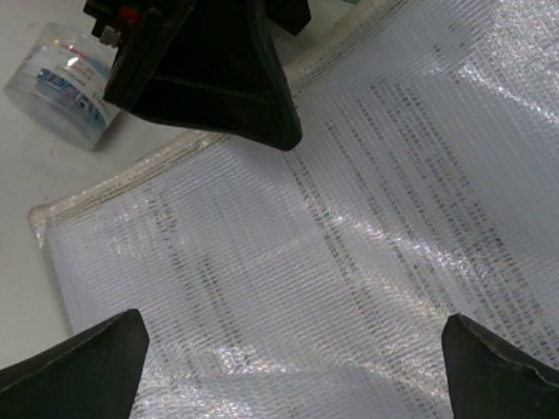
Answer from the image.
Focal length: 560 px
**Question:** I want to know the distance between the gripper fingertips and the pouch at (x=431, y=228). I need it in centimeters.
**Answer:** Around 15.0 centimeters.

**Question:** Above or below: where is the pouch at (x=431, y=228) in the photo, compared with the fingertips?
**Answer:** Above.

